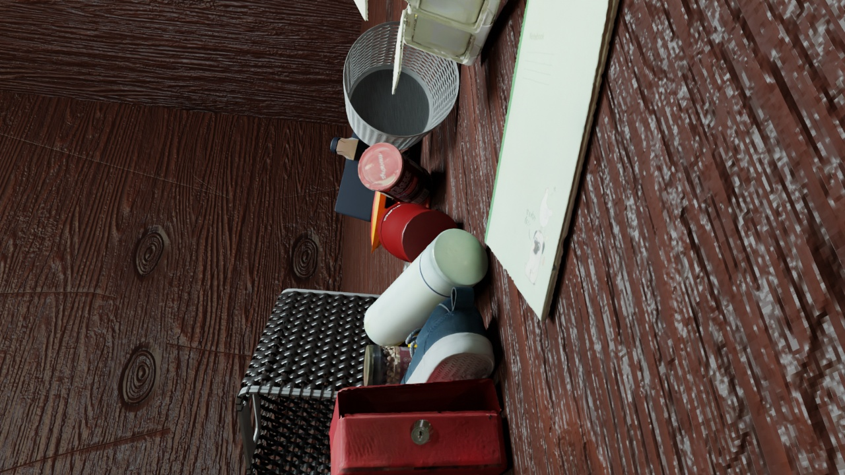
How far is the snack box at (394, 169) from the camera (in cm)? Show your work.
Edge pixels: (358, 160), (431, 188)
Actual span parallel to the image plane ~ 11.9 cm
Apparent span = sqrt((431 - 358)**2 + (188 - 160)**2) = 78 px
Focal length ~ 610 px
Depth = focal length * actual span / apparent span = 610 * 11.9 / 78 = 93.1 cm
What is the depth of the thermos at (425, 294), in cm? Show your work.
Edge pixels: (477, 239), (373, 342)
Actual span parallel to the image plane ~ 17.4 cm
Apparent span = sqrt((477 - 373)**2 + (342 - 239)**2) = 146 px
Depth = focal length * actual span / apparent span = 610 * 17.4 / 146 = 72.7 cm
